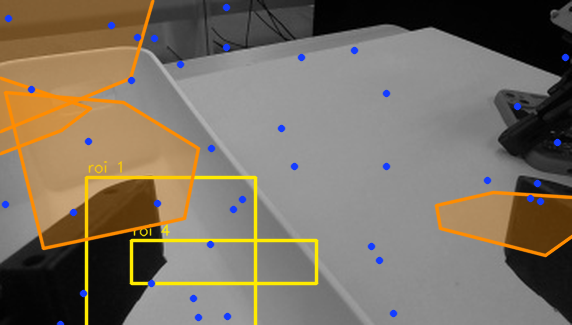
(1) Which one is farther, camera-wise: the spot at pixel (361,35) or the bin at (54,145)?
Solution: The spot at pixel (361,35).
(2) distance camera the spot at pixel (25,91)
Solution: 23.4 cm.
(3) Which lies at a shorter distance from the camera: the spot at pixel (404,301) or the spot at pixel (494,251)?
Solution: The spot at pixel (404,301).
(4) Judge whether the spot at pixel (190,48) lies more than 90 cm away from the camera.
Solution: Yes.
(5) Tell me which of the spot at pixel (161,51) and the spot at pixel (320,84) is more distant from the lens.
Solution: The spot at pixel (161,51).
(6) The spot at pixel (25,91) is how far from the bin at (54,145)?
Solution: 4.1 cm.
